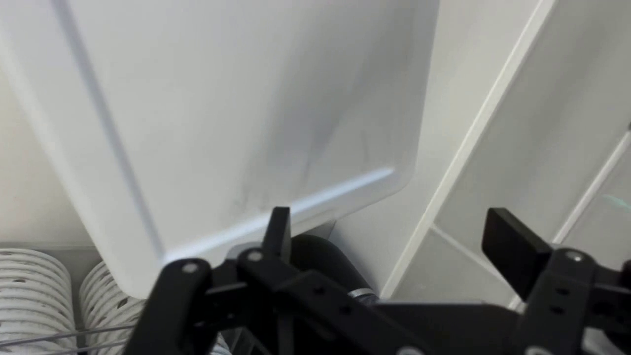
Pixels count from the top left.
In camera coordinates, the spot at (520, 92) has a depth of 12.7 inches.
distance from the spot at (107, 328) to the spot at (561, 54) is roughly 15.9 inches
The camera is separated from the spot at (561, 54) by 11.9 inches.
In this photo, of the spot at (489, 327) and the spot at (107, 328), the more distant one is the spot at (107, 328).
Looking at the spot at (612, 338) and the spot at (572, 285), what sits nearer the lens is the spot at (572, 285).
The Euclidean distance from the spot at (572, 285) to the spot at (520, 92) measures 10.9 inches.
Looking through the camera, the spot at (12, 148) is about 9.3 inches away.
